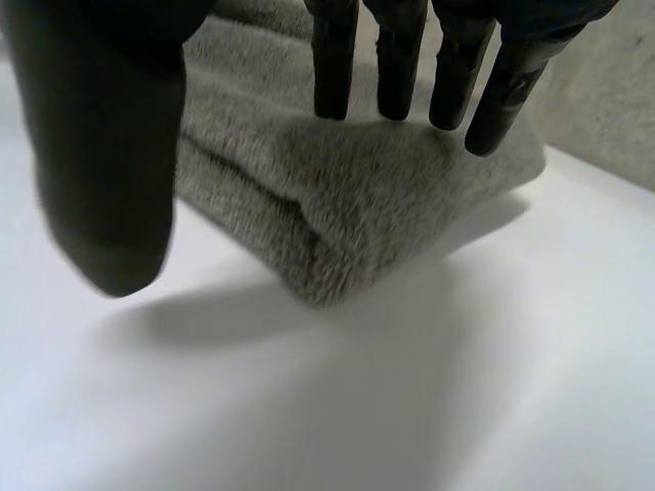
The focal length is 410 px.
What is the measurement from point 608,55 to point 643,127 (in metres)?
0.104

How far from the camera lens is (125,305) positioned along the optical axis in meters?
0.257

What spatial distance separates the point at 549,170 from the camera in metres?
0.503

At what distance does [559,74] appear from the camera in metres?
0.563

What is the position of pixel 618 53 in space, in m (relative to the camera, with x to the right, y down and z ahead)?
(0.379, -0.243, 0.514)

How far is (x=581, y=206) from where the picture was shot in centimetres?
43.8

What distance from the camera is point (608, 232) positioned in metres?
0.403

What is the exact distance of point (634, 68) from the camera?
1.659ft

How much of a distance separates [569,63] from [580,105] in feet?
0.197

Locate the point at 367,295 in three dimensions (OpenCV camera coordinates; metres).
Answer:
(0.032, 0.038, 0.293)

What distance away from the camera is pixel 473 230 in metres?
0.371

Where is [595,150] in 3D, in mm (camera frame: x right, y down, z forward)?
(375, -126, 552)

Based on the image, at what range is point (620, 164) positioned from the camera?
53.4 cm

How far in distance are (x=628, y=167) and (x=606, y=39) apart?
6.65 inches

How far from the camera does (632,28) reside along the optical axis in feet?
1.636
